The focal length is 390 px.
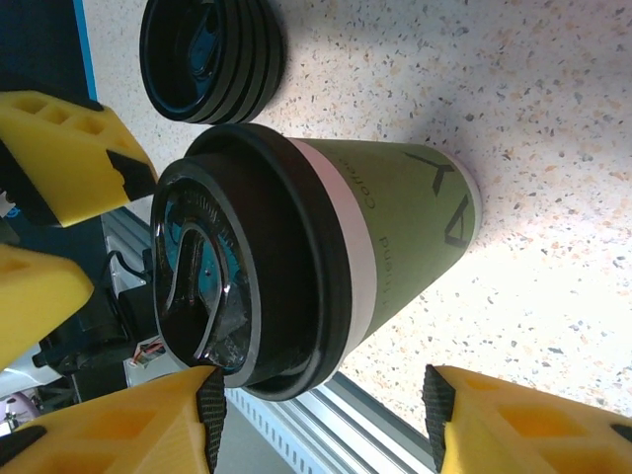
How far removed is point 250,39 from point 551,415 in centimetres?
22.6

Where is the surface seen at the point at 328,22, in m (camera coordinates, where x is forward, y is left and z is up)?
(0.219, -0.006, 0.125)

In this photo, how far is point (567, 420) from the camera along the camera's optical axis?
0.064 metres

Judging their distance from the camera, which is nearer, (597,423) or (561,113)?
(597,423)

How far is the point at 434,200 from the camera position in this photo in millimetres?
142

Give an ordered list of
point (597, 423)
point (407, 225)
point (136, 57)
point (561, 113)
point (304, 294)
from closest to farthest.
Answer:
point (597, 423) < point (304, 294) < point (407, 225) < point (561, 113) < point (136, 57)

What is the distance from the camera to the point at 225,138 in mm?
114

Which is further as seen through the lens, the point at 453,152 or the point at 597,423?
the point at 453,152

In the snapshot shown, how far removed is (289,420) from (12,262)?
307 millimetres

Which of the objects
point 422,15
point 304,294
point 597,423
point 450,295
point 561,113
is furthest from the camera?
point 450,295

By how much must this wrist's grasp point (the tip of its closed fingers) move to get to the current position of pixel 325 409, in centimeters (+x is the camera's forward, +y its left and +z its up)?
(21.9, -0.5, -10.2)

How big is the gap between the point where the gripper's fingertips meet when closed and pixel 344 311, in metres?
0.019

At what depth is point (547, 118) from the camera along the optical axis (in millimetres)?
152

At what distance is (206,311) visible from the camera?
0.137 metres

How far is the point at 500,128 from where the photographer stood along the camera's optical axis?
16.6cm

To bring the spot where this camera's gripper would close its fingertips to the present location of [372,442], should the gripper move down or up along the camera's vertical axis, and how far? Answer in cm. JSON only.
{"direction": "down", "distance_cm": 11.1}

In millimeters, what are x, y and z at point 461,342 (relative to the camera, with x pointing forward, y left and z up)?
(204, -76, -54)

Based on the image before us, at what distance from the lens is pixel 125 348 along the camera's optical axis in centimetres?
40.4

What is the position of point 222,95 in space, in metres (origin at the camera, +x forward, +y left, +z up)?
(0.226, 0.056, 0.086)

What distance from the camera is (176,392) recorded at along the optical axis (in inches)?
2.96

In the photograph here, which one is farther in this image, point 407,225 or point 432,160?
point 432,160

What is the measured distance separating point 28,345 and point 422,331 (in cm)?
18.3

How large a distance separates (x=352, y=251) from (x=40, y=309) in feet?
0.284

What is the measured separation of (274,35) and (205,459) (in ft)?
0.754

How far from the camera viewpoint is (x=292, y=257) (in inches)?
3.80

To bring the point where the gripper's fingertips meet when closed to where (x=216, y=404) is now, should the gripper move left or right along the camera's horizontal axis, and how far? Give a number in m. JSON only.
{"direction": "left", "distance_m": 0.024}

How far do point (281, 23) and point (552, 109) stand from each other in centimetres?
17.4
